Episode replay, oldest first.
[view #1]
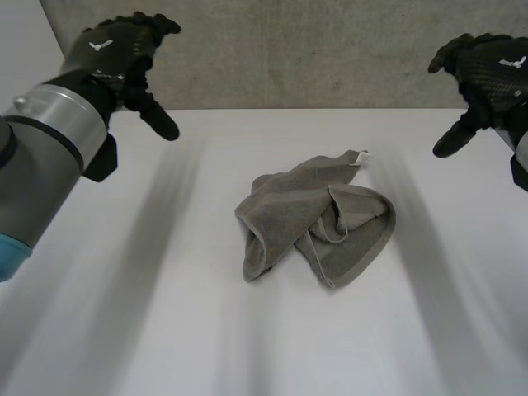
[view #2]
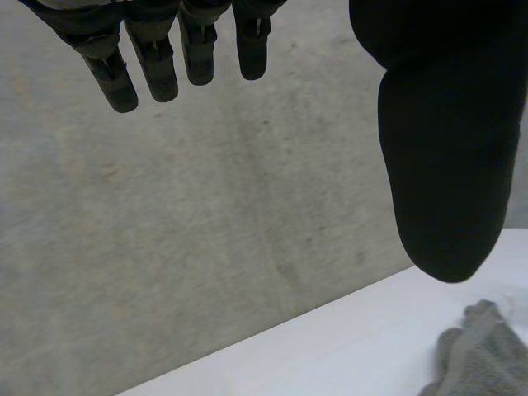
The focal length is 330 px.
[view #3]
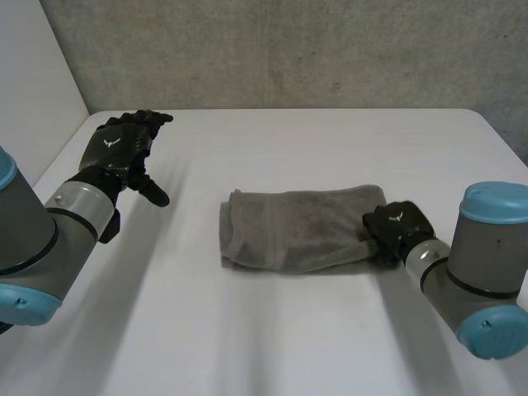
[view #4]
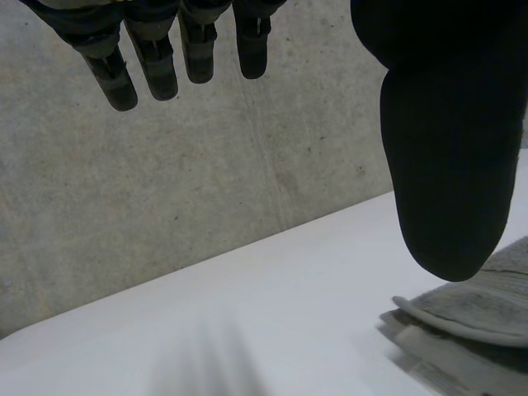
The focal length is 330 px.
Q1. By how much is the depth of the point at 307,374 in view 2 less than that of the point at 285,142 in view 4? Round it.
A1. 16 centimetres

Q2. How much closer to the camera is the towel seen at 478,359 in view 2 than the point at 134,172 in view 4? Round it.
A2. 23 centimetres

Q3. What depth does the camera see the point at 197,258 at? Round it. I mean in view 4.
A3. 65 centimetres

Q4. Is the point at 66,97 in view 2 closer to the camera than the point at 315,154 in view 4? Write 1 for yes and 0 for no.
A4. 1

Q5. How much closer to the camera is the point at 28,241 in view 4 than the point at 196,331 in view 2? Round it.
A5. 11 centimetres

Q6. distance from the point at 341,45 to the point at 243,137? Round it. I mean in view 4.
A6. 29 centimetres

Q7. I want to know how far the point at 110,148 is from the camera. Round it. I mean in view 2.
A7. 61 centimetres

